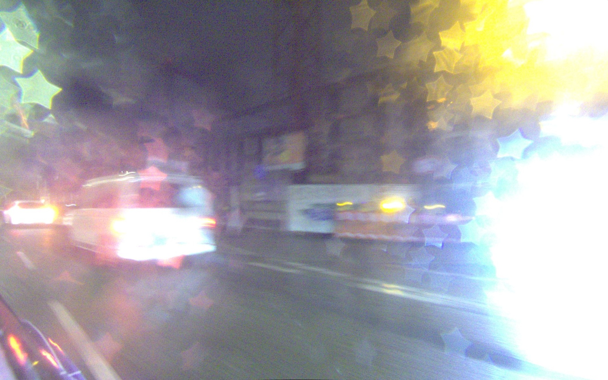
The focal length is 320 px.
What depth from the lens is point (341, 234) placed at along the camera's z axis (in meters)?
11.1

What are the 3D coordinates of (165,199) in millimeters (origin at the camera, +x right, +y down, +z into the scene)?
(-2471, 186, 5851)

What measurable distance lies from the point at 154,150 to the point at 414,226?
122 ft

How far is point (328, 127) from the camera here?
23.3m

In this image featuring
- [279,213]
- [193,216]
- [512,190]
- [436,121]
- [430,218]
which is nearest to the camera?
[193,216]

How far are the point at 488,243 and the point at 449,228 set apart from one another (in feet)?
4.20

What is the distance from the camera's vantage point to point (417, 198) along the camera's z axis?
10.6 m

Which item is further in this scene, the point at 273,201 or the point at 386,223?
the point at 273,201

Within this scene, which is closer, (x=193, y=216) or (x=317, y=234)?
(x=193, y=216)

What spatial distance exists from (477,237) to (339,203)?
452 cm

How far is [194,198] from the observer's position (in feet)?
24.7

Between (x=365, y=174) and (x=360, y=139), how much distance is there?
9.01 feet

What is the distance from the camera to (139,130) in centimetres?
1350

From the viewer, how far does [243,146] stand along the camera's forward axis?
27796mm

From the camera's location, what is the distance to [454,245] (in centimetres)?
1011

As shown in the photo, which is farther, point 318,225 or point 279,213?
point 279,213

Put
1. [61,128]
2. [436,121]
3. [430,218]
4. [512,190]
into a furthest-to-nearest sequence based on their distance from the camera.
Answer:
[61,128] > [436,121] > [512,190] > [430,218]

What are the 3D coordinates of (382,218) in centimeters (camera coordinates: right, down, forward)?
(279, 96, 1067)

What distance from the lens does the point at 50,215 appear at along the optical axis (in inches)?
658

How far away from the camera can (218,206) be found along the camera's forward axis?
6.74 m

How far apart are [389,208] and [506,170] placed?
6154 mm

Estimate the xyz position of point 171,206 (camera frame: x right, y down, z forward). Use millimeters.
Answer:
(-2387, 324, 5922)

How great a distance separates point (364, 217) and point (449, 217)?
2.69 metres
